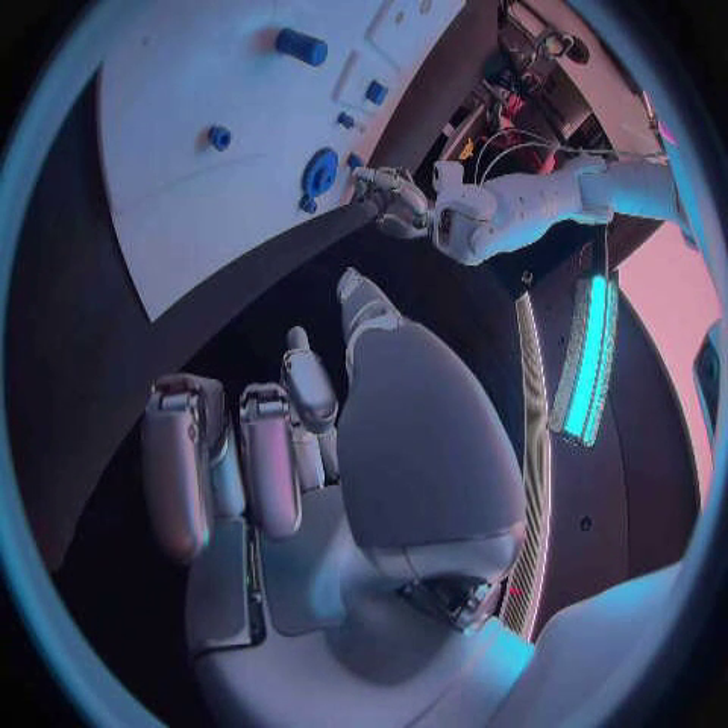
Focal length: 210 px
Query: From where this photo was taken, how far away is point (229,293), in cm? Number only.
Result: 26.3
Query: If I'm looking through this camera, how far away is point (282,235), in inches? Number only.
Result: 11.3
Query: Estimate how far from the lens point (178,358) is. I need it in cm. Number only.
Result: 22.6
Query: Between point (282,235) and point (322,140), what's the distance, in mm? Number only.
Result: 135
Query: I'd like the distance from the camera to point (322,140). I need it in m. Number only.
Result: 0.194
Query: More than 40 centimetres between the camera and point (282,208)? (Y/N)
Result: N
